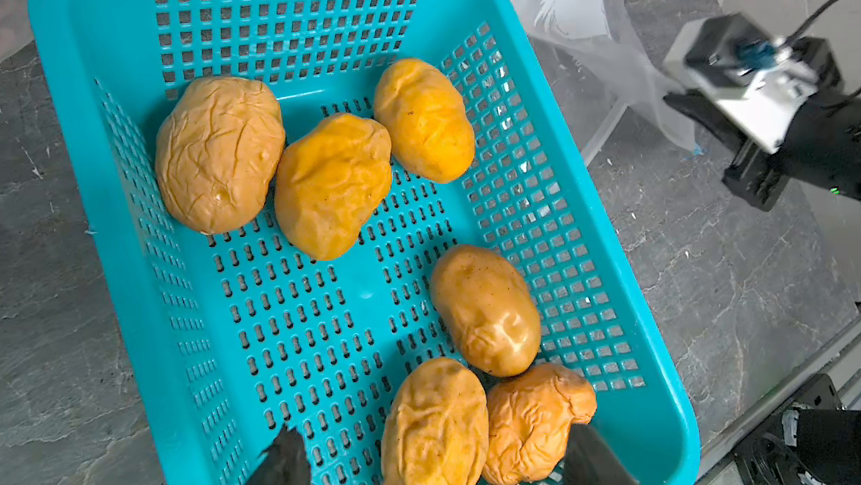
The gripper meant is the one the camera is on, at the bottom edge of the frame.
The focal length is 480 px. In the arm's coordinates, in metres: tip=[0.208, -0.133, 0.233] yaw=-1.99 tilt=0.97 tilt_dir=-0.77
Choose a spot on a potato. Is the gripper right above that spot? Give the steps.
Potato: at (436, 419)
Spot straight below the gripper: (265, 432)
Error right in the image ≈ 0.083 m
Error up in the image ≈ 0.006 m
Image right, in the arm's axes = (cos(yaw), sin(yaw)) = (cos(-1.99), sin(-1.99)) = (-0.407, -0.913)
Image up, in the arm's axes = (-sin(yaw), cos(yaw)) = (0.913, -0.407)
Move = error right * image right + error up * image up = 0.083 * (-0.407, -0.913) + 0.006 * (0.913, -0.407) = (-0.028, -0.078) m
Target = tip + move = (0.208, -0.133) + (-0.028, -0.078) = (0.180, -0.211) m
Distance to move = sqrt((-0.028)^2 + (-0.078)^2) = 0.083 m
Lined up (within 0.02 m)? 0.083 >= 0.02, so no
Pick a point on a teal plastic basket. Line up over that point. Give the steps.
Teal plastic basket: at (266, 337)
Spot straight below the gripper: (265, 432)
Error right in the image ≈ -0.008 m
Error up in the image ≈ 0.049 m
Image right, in the arm's axes = (cos(yaw), sin(yaw)) = (cos(-1.99), sin(-1.99)) = (-0.407, -0.913)
Image up, in the arm's axes = (-sin(yaw), cos(yaw)) = (0.913, -0.407)
Move = error right * image right + error up * image up = -0.008 * (-0.407, -0.913) + 0.049 * (0.913, -0.407) = (0.048, -0.013) m
Target = tip + move = (0.208, -0.133) + (0.048, -0.013) = (0.256, -0.146) m
Distance to move = sqrt(0.048^2 + (-0.013)^2) = 0.050 m
Already lined up (within 0.02 m)? 0.050 >= 0.02, so no
